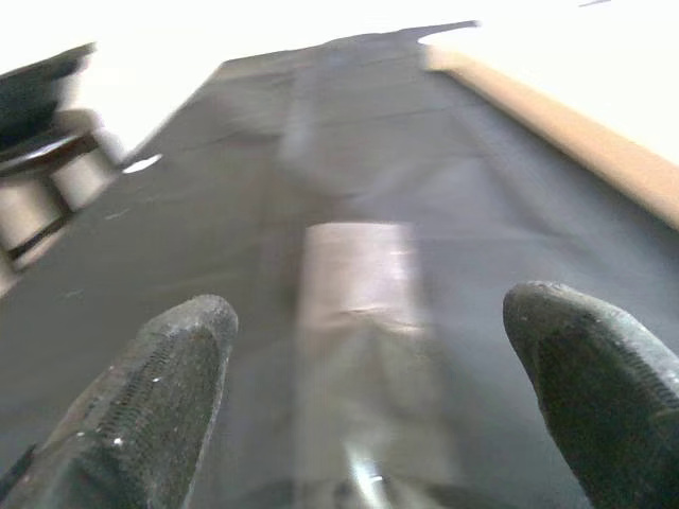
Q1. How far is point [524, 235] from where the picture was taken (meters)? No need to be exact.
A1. 0.26 meters

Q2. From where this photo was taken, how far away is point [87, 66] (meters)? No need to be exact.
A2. 0.84 meters

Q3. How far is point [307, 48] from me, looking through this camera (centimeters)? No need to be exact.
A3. 76 centimeters

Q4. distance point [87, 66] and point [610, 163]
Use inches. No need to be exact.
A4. 37 inches

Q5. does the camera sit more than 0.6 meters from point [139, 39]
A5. yes

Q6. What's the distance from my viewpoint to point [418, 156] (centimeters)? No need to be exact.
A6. 36 centimeters

